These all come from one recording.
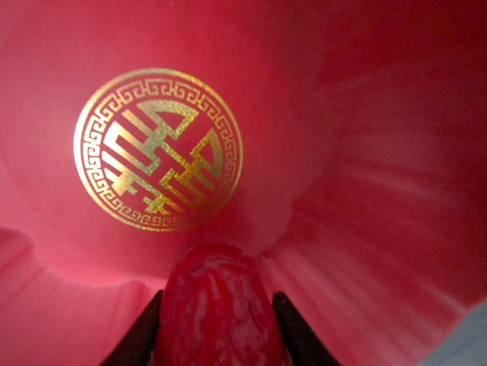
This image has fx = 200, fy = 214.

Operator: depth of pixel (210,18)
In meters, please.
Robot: approx. 0.060 m
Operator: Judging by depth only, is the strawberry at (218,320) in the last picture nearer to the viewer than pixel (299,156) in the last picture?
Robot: yes
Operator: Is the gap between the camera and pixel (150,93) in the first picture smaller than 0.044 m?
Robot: no
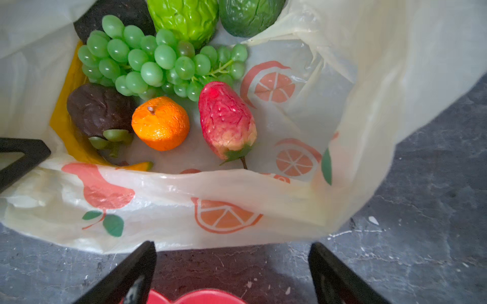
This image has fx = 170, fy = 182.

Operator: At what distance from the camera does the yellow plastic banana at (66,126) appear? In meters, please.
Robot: approx. 0.175 m
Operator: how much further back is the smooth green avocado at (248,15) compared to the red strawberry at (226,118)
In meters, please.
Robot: approx. 0.022 m
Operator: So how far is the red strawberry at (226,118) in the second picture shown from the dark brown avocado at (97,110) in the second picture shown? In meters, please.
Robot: approx. 0.127 m
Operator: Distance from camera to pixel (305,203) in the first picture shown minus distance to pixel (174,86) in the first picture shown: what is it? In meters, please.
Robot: approx. 0.040 m
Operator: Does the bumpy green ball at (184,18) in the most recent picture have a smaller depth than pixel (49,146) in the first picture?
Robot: no
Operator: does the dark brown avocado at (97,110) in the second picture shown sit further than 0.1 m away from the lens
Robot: yes
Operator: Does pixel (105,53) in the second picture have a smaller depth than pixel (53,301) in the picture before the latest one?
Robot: no
